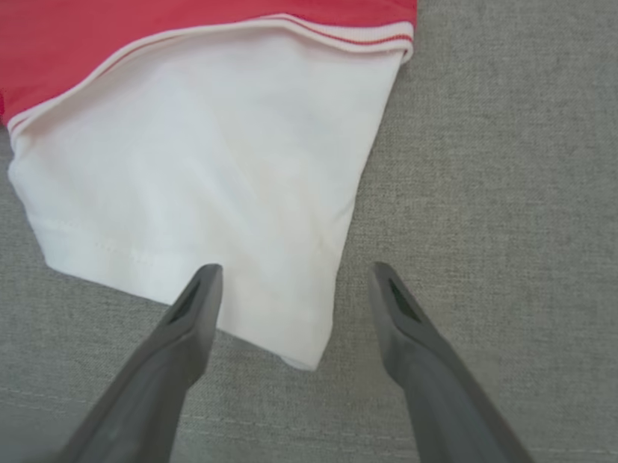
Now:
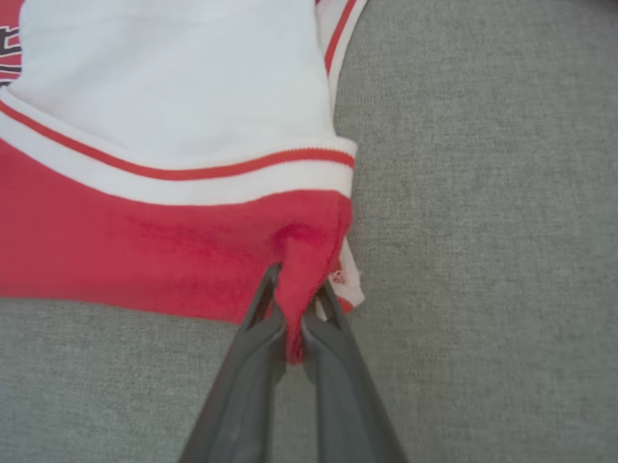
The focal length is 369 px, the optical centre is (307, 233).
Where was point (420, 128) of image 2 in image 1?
[500, 20]
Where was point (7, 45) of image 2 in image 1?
out of view
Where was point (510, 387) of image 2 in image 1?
[587, 242]
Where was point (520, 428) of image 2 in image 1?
[594, 276]
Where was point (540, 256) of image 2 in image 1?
[613, 131]
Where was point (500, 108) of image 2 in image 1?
[574, 5]
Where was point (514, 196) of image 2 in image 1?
[589, 80]
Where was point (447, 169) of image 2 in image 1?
[528, 56]
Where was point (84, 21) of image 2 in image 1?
out of view
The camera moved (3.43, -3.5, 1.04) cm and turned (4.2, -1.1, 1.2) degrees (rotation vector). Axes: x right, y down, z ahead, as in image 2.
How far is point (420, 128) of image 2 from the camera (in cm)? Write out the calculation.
Match in image 1: (500, 20)
Lens distortion: small
Without the rotation = (500, 20) rotated by (-4.2, 1.1, -1.2) degrees = (497, 49)
Parallax in y = 49 - 128 = -79 px
Pixels from centre = 49 - 233 = -184 px
Depth = (focal length * move down - pixels from centre * move ahead) / parallax = (369 * (-3.5) - (-184) * 1.04) / (-79) = (-1291.5 - (-191.36)) / (-79) = -1100.14 / (-79) = 13.9 cm
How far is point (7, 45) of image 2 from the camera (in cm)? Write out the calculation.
Match in image 1: out of view, so can't triangulate
Depth: about 17.1 cm
